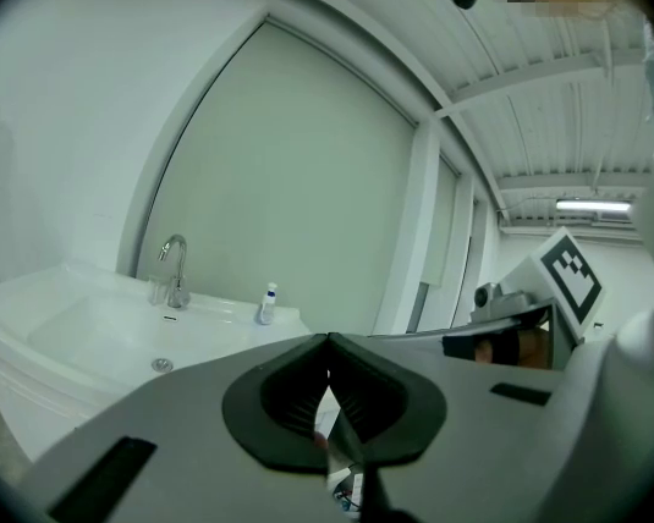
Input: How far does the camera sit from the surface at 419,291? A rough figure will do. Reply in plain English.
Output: About 197 centimetres from the camera.
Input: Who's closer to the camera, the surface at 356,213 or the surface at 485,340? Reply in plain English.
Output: The nearer one is the surface at 485,340.
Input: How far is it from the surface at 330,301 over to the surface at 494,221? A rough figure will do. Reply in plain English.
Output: Approximately 324 centimetres.
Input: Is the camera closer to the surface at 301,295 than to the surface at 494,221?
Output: yep
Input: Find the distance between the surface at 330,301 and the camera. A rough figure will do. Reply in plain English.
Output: 114 centimetres or so.
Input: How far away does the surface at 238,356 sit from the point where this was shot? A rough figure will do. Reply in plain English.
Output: 8 centimetres.
